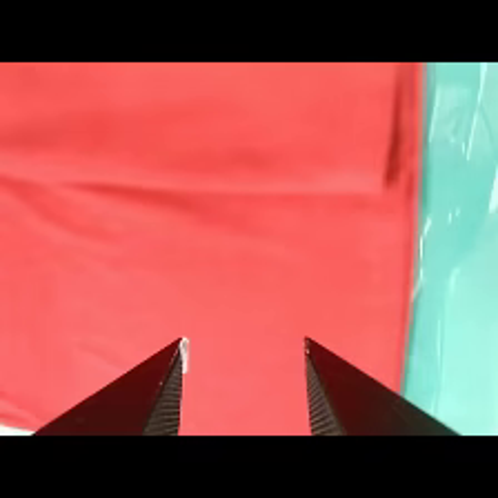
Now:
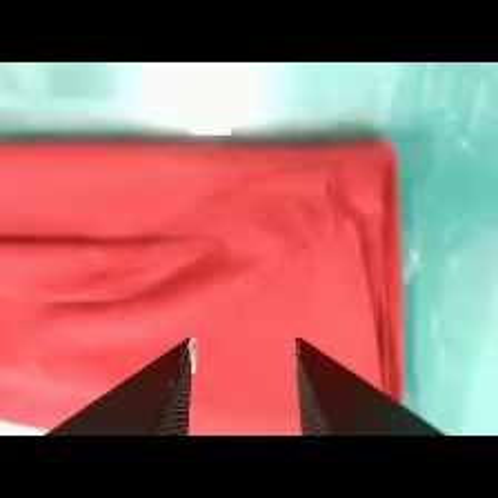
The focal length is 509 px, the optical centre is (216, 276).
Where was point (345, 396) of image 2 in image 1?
on the gripper
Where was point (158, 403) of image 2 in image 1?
on the gripper
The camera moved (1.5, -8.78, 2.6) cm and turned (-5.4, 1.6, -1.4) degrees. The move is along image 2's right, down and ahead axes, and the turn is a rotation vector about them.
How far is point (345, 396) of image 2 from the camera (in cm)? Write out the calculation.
Same point in image 1: it moves with the camera, so can't triangulate
Estimated depth ≈ 12.0 cm
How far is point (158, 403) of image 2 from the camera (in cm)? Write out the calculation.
Same point in image 1: it moves with the camera, so can't triangulate
Estimated depth ≈ 12.4 cm
